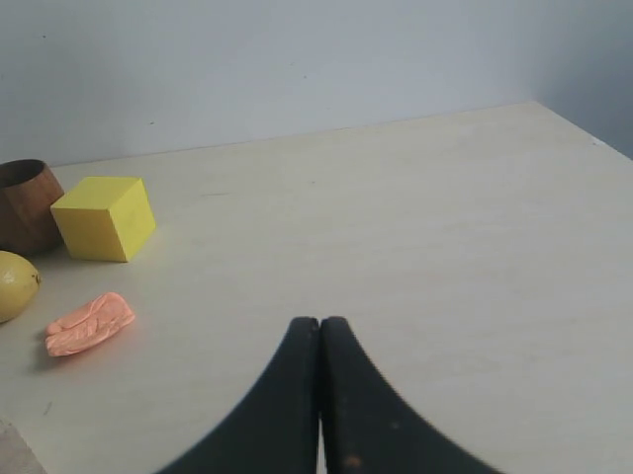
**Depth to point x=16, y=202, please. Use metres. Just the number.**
0.436

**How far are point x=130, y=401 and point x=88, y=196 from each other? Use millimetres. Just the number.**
204

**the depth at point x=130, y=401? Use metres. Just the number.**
0.323

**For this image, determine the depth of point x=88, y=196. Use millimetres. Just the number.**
445

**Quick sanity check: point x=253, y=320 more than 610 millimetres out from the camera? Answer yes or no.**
no

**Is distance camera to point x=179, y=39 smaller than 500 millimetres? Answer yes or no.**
no

